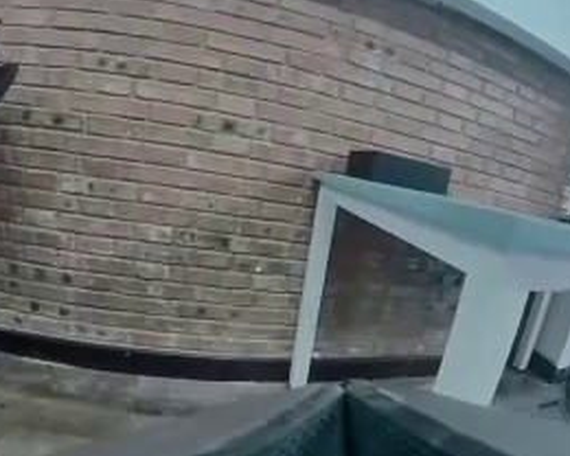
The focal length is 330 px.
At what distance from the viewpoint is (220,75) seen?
0.928m

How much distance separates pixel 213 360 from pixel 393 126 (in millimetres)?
994

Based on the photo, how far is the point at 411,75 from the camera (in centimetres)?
100.2

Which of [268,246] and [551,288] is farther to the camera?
[268,246]

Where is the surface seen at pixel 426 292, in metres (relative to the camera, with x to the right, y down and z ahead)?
(0.524, 0.247, 1.157)

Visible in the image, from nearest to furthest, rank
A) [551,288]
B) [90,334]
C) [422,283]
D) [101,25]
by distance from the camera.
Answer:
[551,288] → [101,25] → [90,334] → [422,283]

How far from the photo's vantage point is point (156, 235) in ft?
3.268

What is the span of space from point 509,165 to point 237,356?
4.154ft

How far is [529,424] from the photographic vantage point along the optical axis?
0.198 feet

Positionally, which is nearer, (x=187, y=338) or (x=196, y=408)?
(x=196, y=408)

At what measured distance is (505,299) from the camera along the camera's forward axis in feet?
0.929

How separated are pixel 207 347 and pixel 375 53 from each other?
1.121 m

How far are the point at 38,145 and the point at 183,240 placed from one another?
525mm

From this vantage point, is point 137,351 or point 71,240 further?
point 137,351

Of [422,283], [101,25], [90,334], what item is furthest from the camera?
[422,283]

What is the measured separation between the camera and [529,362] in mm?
1320

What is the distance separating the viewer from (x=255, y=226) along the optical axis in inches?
40.68

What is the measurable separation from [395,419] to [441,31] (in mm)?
1277

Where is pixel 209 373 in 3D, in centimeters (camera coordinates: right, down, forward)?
(-26.8, 49.8, 110.0)

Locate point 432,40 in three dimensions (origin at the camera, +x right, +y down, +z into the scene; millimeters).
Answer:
(497, -661, 985)

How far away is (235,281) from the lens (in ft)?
3.479

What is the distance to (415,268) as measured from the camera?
1.128 metres

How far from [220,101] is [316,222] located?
460 millimetres
